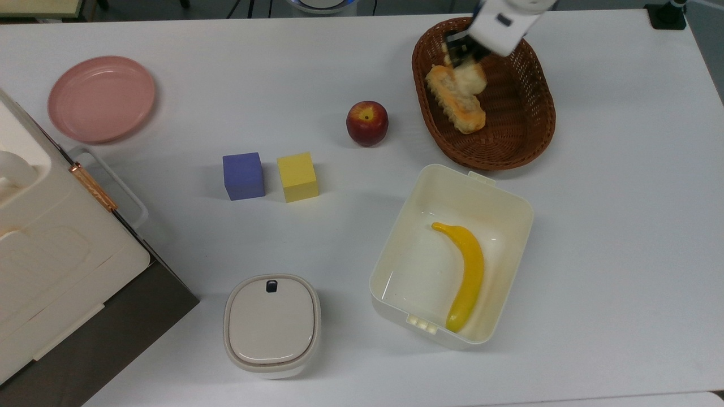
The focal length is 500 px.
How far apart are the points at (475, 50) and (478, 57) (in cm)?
7.0
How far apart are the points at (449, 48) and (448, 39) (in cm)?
1.3
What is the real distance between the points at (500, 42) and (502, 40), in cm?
0.3
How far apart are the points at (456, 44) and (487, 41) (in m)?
0.124
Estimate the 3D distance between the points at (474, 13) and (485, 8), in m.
0.085
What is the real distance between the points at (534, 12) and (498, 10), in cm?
4.5
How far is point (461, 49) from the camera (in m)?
0.819
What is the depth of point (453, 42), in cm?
76.4
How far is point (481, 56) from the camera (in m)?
0.844
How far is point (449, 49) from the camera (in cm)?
77.3
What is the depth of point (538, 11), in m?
0.643
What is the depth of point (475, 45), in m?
0.775
